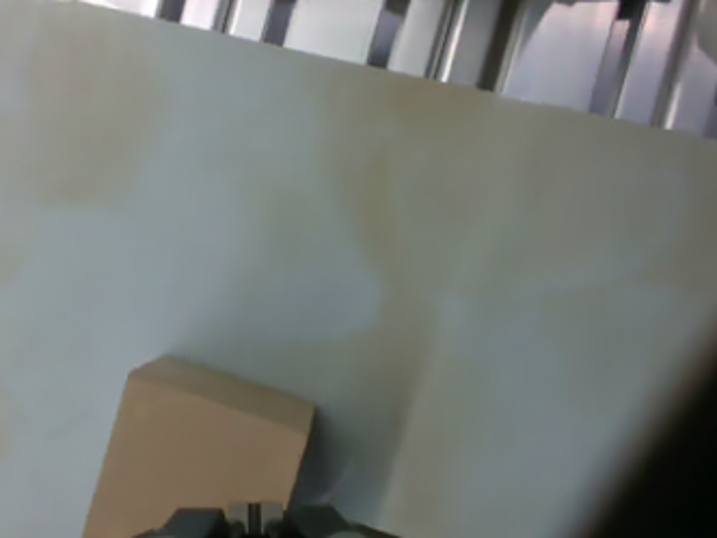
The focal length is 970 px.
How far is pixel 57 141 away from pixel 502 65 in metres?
0.165

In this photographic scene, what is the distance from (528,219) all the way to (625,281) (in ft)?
0.131

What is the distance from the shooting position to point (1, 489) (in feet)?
1.158

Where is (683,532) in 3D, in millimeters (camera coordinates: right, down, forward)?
(112, 91, 352)

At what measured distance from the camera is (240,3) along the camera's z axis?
1.165ft

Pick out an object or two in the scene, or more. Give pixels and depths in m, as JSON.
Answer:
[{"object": "block", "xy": [204, 452], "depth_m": 0.292}]

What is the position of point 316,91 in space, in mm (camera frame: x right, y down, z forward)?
(-15, -64, 353)

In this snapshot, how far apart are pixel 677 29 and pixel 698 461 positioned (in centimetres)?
15.1

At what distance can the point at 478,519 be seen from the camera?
35.2cm

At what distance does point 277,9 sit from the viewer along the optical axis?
1.166 ft

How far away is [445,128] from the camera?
1.158 feet

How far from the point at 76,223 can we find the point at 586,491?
206 millimetres

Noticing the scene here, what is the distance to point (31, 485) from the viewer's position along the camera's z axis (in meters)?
0.353

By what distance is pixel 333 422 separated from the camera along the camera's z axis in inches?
13.89

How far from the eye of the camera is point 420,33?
356 millimetres
